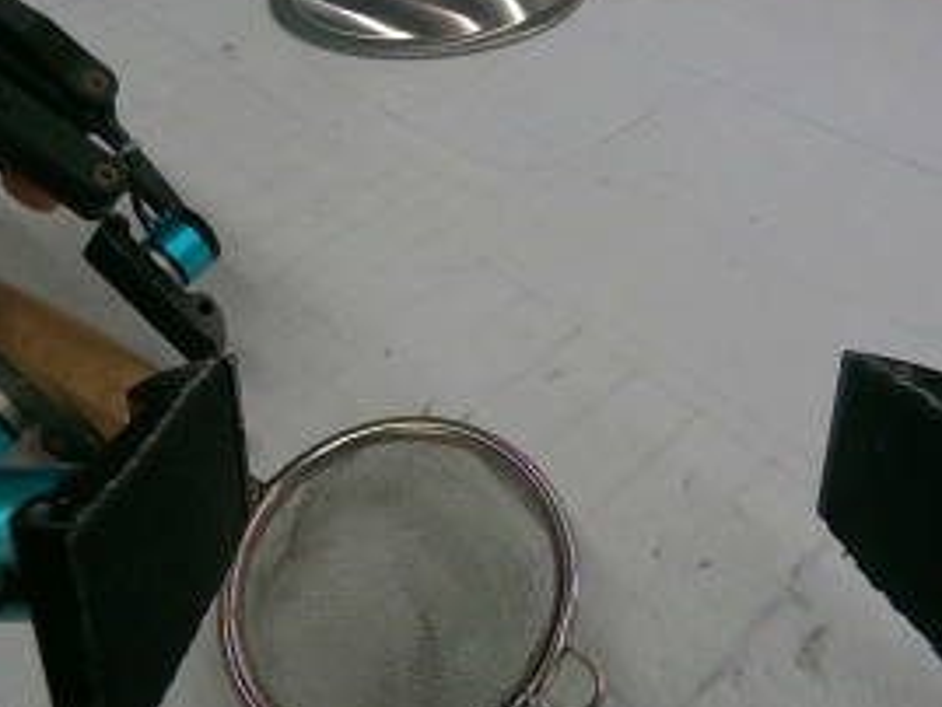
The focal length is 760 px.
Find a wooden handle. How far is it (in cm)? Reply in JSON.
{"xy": [82, 369], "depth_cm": 17.5}
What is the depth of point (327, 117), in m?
0.282
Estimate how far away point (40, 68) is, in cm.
16.7
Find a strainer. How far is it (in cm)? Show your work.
Location: (397, 603)
Edges: (224, 657), (573, 540)
Span in the image = √((573 − 224)² + (657 − 540)²) = 368 px
Real span ≈ 7.2 cm
Distance from the camera = focal length × real span ÷ span in the image = 760 × 7.2 ÷ 368 = 14.9 cm
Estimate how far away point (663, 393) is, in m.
0.188
